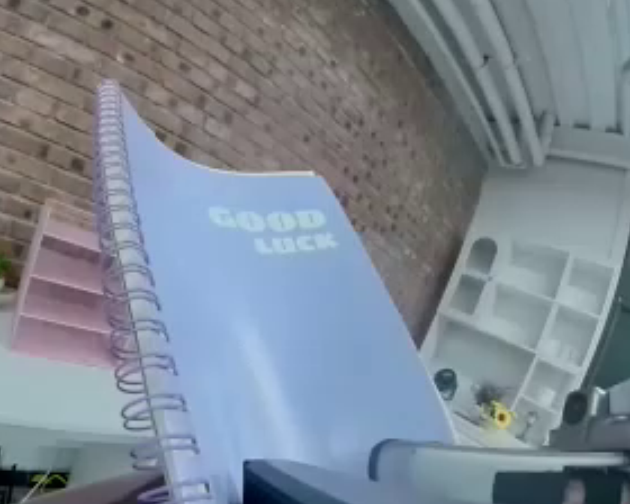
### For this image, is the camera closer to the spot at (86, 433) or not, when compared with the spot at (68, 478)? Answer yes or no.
yes

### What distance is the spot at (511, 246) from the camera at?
approx. 8 feet

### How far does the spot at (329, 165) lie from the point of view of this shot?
approx. 5 feet

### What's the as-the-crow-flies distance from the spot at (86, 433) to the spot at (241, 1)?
approx. 4 feet

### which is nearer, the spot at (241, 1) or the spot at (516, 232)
the spot at (241, 1)

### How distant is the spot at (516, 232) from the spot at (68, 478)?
approx. 10 feet

